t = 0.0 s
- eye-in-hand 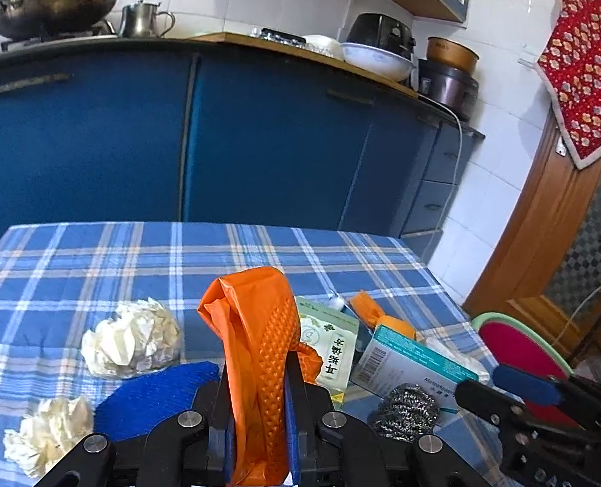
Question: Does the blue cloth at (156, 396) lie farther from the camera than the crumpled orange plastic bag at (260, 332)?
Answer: Yes.

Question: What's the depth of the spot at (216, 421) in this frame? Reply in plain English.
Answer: Estimated at 69 mm.

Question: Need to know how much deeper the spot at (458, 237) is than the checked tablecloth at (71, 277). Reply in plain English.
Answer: The gap is 1124 mm.

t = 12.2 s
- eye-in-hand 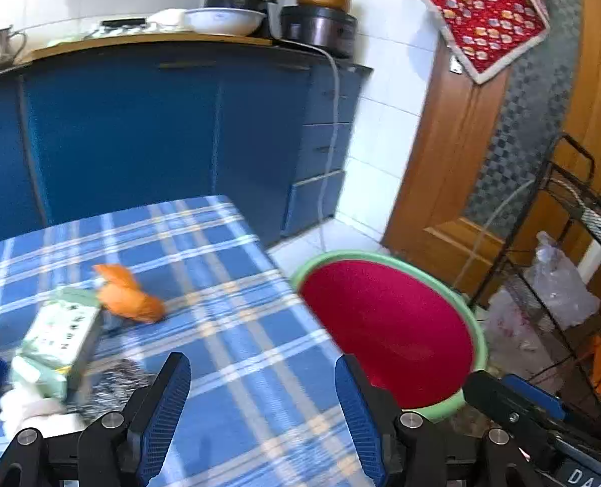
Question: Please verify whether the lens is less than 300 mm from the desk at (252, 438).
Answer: Yes.

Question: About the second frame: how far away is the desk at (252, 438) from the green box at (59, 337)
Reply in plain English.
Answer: It's about 166 mm.

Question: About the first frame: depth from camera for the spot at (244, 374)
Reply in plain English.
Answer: Somewhere near 88 mm.

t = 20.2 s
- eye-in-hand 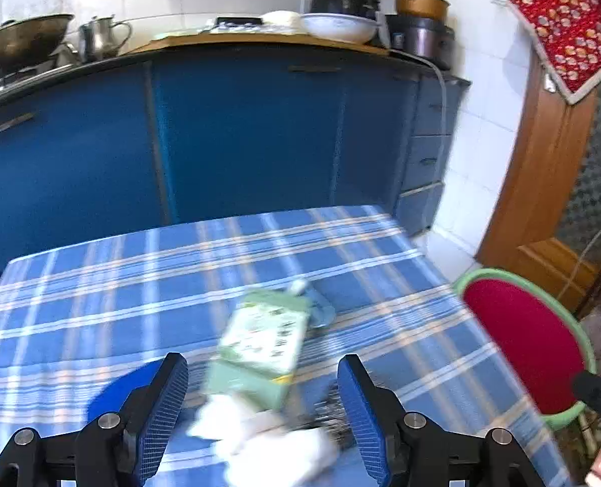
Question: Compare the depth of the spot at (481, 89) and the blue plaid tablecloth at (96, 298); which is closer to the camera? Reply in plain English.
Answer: The closer one is the blue plaid tablecloth at (96, 298).

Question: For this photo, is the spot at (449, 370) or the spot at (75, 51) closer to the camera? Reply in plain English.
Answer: The spot at (449, 370) is closer.

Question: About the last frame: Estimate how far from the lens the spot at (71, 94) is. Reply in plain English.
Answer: I'd estimate 357 mm.

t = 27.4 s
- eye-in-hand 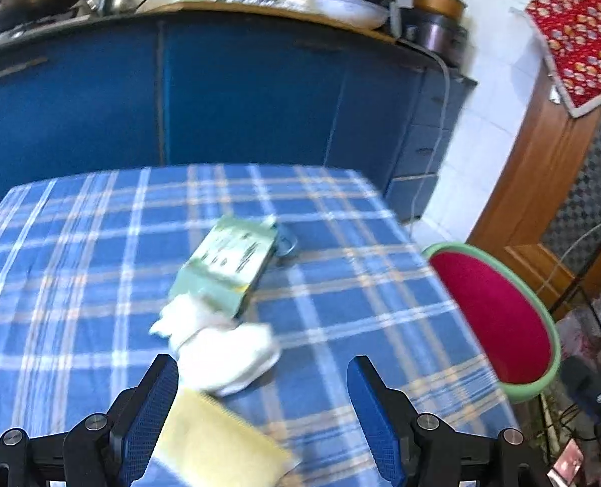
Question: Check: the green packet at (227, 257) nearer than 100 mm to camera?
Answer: No.

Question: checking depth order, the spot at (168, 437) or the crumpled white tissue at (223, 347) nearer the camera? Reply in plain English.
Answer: Should be the spot at (168, 437).

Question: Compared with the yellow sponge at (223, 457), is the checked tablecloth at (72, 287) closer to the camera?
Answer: No.

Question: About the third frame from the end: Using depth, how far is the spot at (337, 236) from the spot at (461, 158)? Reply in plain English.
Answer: Estimated: 679 mm.

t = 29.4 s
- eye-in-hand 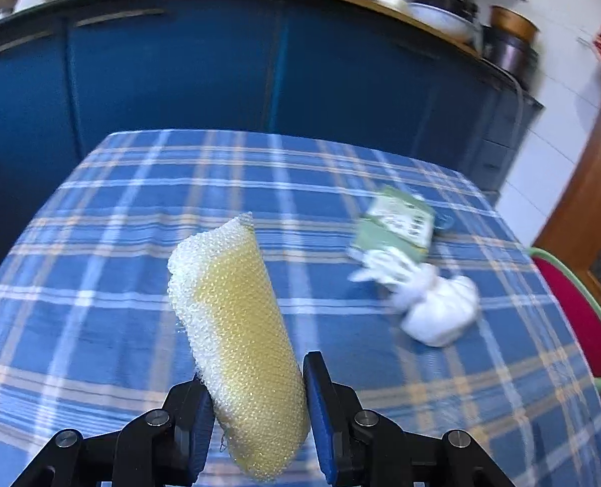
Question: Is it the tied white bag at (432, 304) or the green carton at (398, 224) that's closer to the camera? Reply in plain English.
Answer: The tied white bag is nearer.

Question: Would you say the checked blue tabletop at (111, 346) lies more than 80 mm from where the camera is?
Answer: Yes.

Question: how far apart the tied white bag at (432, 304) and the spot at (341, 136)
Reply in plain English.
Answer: They're about 621 mm apart.

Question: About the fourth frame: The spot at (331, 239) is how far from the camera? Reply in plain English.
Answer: Its depth is about 332 mm.

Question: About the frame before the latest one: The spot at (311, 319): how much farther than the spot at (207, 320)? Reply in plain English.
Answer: By about 60 mm.

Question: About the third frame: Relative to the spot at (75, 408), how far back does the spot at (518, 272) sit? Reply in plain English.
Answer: About 925 mm.

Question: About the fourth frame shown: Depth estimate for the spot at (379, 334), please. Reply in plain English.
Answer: About 244 mm from the camera.

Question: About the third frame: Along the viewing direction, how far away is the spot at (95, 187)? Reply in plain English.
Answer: That's 465 mm.

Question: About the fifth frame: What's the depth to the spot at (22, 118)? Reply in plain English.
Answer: Around 345 mm.

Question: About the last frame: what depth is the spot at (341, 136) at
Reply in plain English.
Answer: The depth is 720 mm.

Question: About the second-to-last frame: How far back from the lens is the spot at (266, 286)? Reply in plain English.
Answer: Somewhere near 264 mm.

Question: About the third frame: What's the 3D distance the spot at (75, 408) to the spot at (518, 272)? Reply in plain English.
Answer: Around 1454 mm.

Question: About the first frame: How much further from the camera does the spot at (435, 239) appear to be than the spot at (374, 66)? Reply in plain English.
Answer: About 714 mm further away.

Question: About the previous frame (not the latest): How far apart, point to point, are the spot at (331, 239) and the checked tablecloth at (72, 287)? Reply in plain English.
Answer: Straight line: 263 mm.

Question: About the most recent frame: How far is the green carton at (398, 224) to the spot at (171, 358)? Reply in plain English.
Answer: approx 200 mm

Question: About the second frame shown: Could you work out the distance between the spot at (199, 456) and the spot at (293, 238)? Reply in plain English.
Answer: roughly 1237 mm

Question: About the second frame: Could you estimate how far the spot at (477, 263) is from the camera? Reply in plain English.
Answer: The camera is 1130 mm from the spot at (477, 263).

